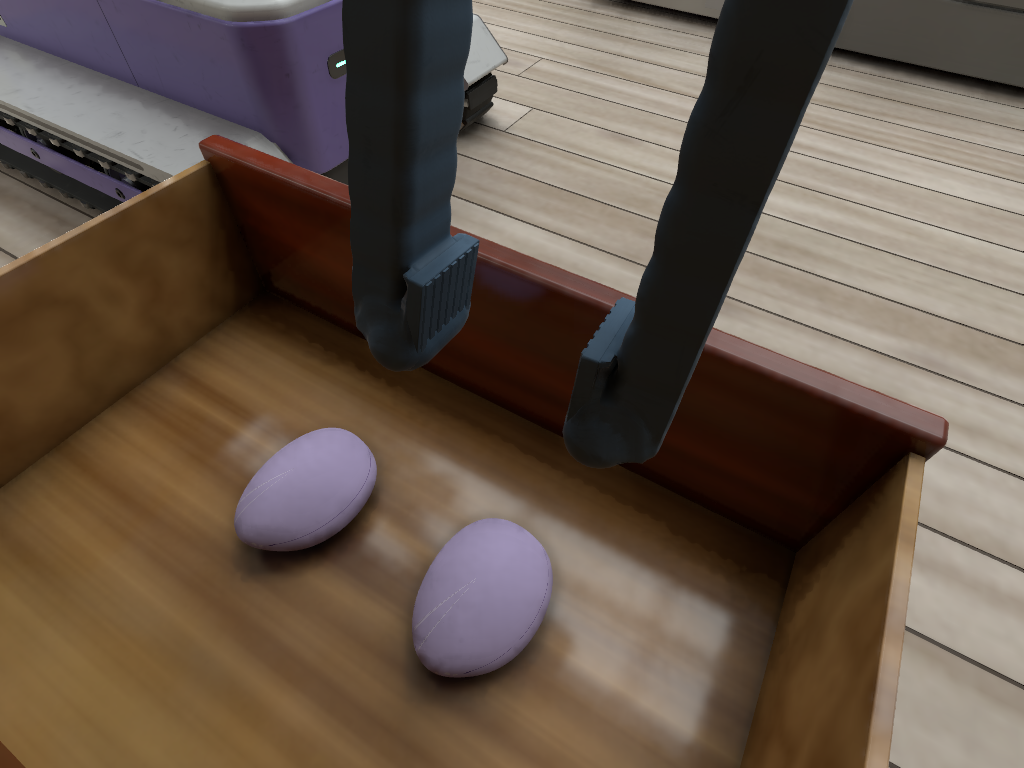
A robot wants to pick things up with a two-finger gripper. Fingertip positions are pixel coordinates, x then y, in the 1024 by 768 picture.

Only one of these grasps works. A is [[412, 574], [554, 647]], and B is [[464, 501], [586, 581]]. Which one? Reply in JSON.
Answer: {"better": "A", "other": "slips"}

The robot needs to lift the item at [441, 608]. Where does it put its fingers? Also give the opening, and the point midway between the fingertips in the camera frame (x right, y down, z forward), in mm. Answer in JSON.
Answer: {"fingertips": [[418, 561], [551, 649]], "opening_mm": 89, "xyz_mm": [-17, 123, 304]}

